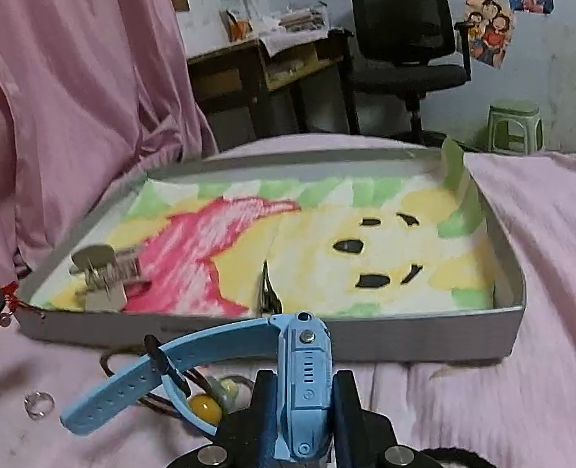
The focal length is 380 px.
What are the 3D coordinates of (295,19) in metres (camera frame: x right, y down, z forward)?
(0.026, -0.965, 1.510)

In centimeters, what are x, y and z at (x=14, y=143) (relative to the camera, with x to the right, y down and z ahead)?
(-45.5, -16.8, 50.5)

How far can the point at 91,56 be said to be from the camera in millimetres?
734

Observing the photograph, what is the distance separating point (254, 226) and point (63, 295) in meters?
0.179

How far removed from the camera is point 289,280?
255mm

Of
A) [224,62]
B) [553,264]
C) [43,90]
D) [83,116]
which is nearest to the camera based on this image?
[553,264]

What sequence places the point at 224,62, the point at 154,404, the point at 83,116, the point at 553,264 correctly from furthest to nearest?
the point at 224,62, the point at 83,116, the point at 553,264, the point at 154,404

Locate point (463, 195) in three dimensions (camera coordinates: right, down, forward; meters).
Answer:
(0.146, -0.036, 0.294)

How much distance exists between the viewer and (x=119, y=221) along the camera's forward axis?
1.257ft

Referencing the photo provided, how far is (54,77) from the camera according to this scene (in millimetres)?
697

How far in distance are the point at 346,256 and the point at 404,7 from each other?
67.86 inches

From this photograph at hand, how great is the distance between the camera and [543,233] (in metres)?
0.257

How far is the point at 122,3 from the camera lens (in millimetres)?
768

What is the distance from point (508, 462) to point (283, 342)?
0.374 feet

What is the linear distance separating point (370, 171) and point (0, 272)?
55.7cm

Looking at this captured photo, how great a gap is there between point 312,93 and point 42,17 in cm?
161.9

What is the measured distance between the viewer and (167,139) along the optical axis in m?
0.962

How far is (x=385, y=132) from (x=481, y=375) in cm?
201.7

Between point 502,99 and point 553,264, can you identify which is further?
point 502,99

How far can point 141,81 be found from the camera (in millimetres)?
890

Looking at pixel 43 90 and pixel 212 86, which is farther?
pixel 212 86

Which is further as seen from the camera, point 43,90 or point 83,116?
point 83,116

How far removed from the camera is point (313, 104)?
209.7 centimetres
